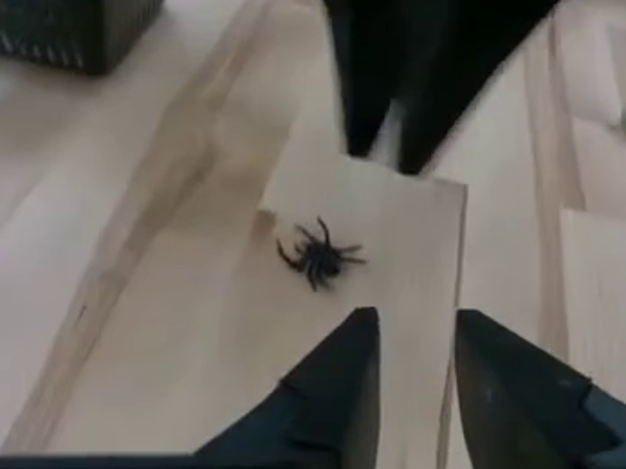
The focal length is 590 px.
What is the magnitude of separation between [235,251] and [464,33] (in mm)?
117

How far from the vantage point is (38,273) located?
0.217 m

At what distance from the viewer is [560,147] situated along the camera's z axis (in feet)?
0.958

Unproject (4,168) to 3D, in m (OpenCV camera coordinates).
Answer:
(-0.125, -0.027, 0.248)

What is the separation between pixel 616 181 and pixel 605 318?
3.48 inches

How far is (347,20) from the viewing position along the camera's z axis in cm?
20.4

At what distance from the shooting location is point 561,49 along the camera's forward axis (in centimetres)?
35.7

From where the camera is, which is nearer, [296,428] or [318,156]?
[296,428]

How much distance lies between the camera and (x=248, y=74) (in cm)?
30.6

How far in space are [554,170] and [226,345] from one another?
0.181m

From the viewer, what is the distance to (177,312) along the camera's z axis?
0.691 ft

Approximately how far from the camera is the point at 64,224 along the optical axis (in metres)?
0.232

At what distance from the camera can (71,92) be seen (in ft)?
0.930

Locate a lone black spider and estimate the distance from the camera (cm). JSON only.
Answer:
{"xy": [316, 255], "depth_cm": 23.3}

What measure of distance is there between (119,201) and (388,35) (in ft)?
0.409

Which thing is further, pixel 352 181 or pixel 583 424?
pixel 352 181

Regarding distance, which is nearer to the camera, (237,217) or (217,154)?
(237,217)

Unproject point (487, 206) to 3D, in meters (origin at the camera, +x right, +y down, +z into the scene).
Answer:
(0.080, -0.013, 0.259)
